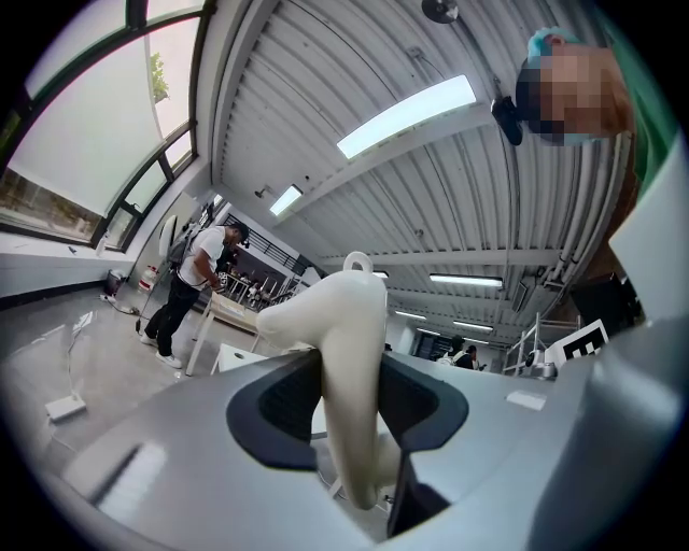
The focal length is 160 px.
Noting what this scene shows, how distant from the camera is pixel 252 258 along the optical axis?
17.244 feet

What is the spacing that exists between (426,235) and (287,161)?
2427 millimetres

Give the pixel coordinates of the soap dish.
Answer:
(342, 343)

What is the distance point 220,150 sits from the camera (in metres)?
2.075

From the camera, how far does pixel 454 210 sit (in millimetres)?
1717

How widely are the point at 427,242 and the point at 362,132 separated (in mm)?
2019

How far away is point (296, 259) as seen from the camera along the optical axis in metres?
5.886

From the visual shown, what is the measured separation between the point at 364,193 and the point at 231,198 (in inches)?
136.59

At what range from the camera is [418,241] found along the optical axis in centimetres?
254.9

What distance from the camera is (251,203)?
3.731 m

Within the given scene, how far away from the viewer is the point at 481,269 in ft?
7.886

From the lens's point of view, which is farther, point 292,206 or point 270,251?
point 270,251

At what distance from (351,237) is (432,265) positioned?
70.14 inches

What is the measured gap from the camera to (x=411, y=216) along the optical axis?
2187 mm

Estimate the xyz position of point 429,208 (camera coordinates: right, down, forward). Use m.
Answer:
(1.136, -0.865, 1.910)

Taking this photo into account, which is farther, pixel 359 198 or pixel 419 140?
pixel 359 198

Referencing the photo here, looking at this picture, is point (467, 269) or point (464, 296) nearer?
point (467, 269)

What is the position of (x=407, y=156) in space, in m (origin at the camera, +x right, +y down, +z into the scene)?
(0.679, -1.231, 1.421)
